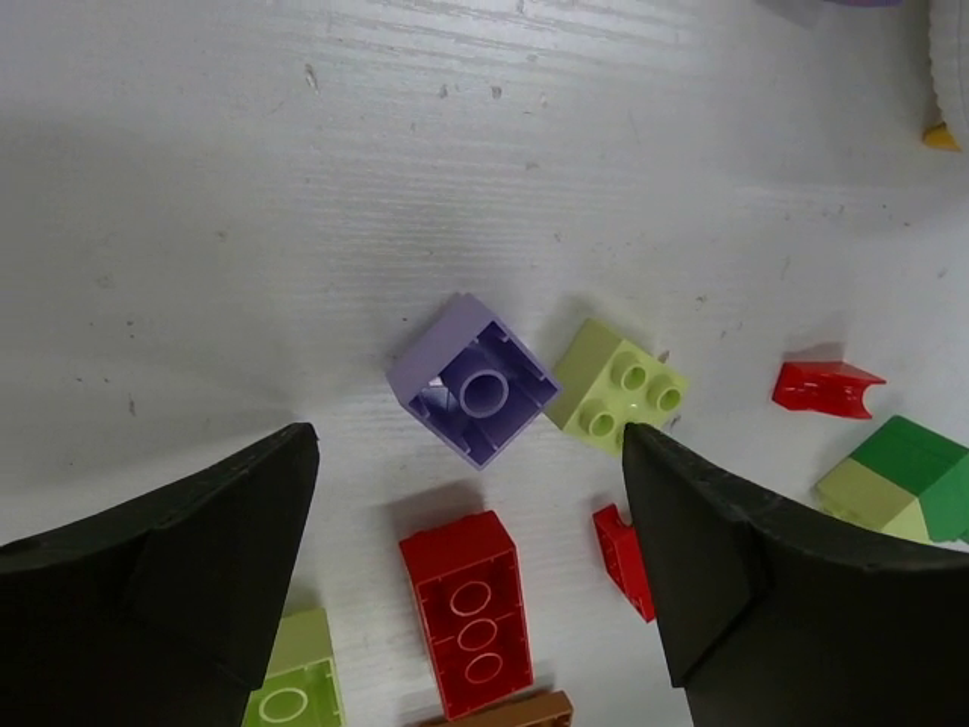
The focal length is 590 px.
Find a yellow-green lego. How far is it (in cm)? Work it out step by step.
Position in the image: (613, 385)
Edges: (559, 360), (660, 427)
Apparent size = √((660 - 559)² + (427 - 360)²) = 121 px
Physical size ≈ 3.7 cm
Distance from the camera = focal length · physical size / apparent size = 590 · 3.7 / 121 = 18.0 cm
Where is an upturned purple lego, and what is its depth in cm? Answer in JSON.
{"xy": [470, 379], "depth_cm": 14.7}
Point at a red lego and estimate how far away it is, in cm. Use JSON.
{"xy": [467, 605], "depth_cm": 17.9}
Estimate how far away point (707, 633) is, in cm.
9.4
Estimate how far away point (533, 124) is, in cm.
15.0
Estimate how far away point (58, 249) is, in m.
0.12
